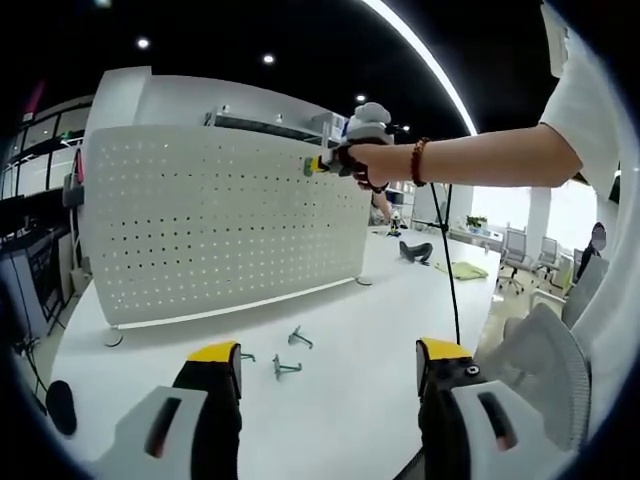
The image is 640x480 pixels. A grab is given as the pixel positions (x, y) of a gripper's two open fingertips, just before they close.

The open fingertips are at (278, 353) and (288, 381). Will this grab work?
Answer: No

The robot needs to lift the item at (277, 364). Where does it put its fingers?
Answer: [[263, 361], [302, 372]]

